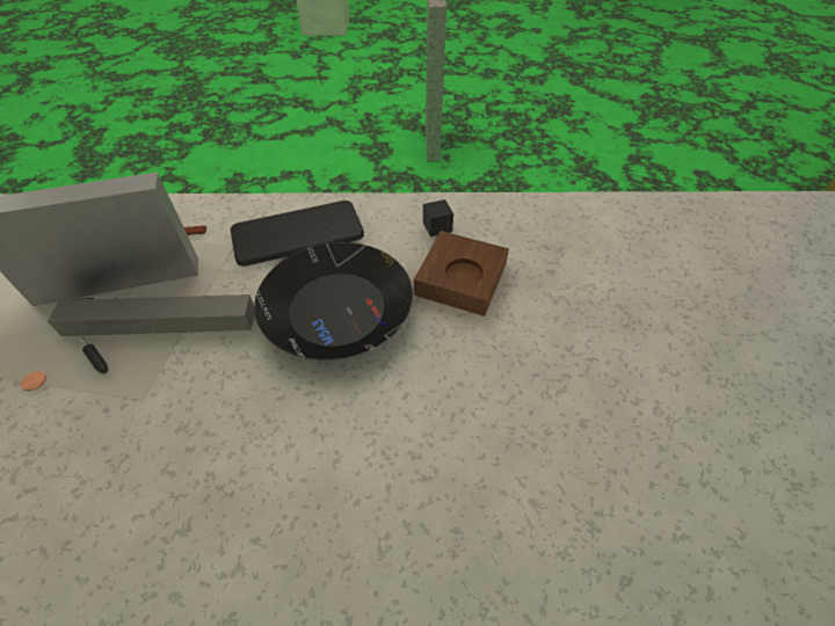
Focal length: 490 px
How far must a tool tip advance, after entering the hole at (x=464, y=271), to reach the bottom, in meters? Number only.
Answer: 0.007
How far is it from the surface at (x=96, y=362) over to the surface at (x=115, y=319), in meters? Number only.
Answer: 0.043
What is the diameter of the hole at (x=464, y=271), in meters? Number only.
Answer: 0.040
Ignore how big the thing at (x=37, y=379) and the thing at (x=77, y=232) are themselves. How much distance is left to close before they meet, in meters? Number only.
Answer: 0.089
